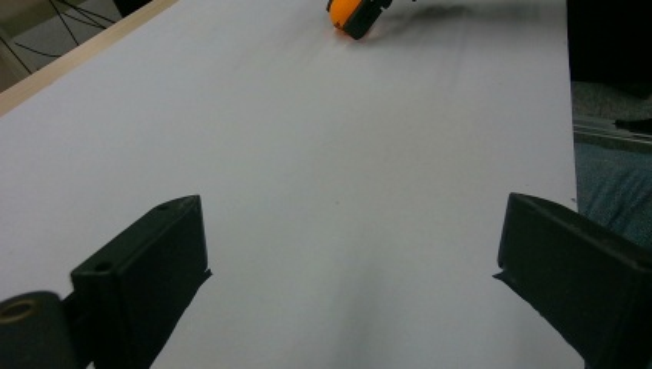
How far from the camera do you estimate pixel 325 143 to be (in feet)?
0.883

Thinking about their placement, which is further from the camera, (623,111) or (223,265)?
(623,111)

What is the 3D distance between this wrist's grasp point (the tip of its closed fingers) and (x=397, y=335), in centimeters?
9.4

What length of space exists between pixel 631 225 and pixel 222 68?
0.402 meters

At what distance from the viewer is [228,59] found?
372 millimetres

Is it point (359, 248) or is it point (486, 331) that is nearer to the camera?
point (486, 331)

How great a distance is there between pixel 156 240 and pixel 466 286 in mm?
166

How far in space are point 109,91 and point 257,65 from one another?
0.523 feet

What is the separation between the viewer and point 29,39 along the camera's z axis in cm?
91.2

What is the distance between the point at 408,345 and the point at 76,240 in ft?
0.742

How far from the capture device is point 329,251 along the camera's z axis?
0.206 meters

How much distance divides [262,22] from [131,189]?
0.920 ft

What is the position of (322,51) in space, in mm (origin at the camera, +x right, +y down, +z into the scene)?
(-5, -146, 365)

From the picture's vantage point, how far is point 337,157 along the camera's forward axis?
0.845 ft

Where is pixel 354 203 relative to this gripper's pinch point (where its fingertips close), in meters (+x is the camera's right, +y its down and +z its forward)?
(0.010, 0.005, 0.114)

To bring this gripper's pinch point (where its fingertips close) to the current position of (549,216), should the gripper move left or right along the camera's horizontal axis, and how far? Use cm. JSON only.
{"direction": "right", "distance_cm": 4.2}

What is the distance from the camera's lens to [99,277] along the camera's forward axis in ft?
0.192

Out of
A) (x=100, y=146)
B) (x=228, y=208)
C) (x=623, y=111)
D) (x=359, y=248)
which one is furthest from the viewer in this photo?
(x=623, y=111)

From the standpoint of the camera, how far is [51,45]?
94.7 centimetres

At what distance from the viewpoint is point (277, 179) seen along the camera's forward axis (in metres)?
0.249

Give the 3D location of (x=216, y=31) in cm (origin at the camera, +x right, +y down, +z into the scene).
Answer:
(-13.9, -19.4, 42.0)

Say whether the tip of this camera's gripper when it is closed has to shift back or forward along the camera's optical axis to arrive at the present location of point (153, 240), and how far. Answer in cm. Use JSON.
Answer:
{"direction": "back", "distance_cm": 4.4}

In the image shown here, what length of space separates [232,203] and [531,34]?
1.133 feet

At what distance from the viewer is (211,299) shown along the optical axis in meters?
0.193

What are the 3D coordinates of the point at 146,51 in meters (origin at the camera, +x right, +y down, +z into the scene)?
(-0.218, -0.162, 0.403)

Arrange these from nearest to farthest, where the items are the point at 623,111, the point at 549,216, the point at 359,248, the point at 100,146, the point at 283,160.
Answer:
the point at 549,216, the point at 359,248, the point at 283,160, the point at 100,146, the point at 623,111

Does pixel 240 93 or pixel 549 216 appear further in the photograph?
pixel 240 93
